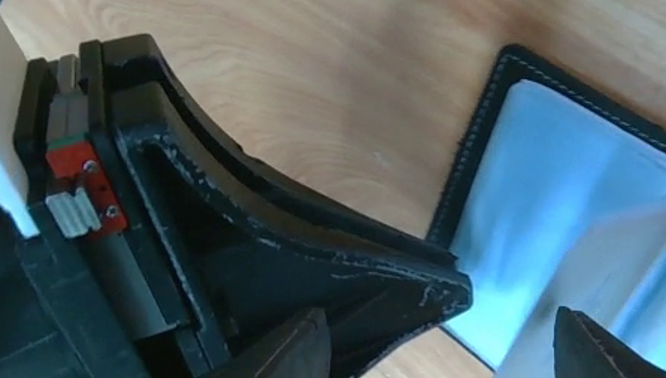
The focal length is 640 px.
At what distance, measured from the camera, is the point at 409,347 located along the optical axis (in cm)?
24.8

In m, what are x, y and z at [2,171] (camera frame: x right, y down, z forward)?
(-0.055, -0.003, 0.119)

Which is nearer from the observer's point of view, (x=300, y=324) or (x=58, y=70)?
(x=300, y=324)

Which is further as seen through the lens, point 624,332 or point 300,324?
point 624,332

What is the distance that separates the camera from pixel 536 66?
18.6 cm

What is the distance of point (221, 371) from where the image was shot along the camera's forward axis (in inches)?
4.15

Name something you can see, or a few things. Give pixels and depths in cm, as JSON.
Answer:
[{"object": "raised leaf", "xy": [601, 271], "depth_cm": 17.3}]

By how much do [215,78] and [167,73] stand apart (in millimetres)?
126

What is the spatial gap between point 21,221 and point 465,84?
13.5 cm

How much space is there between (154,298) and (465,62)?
0.396 feet

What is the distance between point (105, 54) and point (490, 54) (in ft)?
0.355

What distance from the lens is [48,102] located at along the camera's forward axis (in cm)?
14.5

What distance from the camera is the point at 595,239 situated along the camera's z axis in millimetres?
171

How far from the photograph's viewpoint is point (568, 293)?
6.68 inches

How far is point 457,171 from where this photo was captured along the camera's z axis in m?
0.213

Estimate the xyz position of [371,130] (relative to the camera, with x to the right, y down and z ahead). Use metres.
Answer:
(0.015, -0.021, 0.238)

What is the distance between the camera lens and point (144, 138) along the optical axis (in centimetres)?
13.0

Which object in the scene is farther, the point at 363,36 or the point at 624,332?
the point at 363,36
